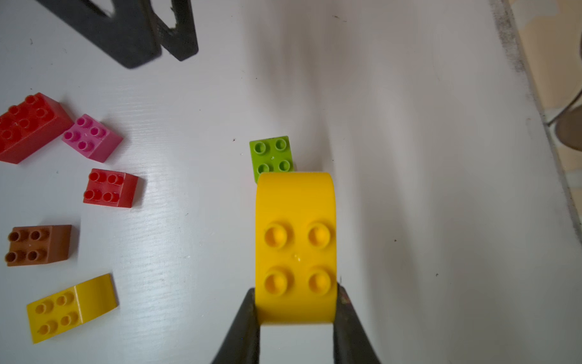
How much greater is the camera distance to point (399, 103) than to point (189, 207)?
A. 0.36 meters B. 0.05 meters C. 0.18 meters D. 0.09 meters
B
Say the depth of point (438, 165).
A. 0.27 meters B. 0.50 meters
A
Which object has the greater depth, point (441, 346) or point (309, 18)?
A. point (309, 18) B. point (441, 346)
A
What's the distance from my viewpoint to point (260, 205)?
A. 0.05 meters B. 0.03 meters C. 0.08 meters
C
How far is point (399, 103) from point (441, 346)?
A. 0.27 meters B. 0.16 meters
A
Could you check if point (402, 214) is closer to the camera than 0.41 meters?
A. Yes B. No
A
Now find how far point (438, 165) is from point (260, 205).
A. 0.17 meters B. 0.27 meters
B
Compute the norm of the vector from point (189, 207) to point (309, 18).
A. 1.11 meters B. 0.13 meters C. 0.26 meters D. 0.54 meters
C
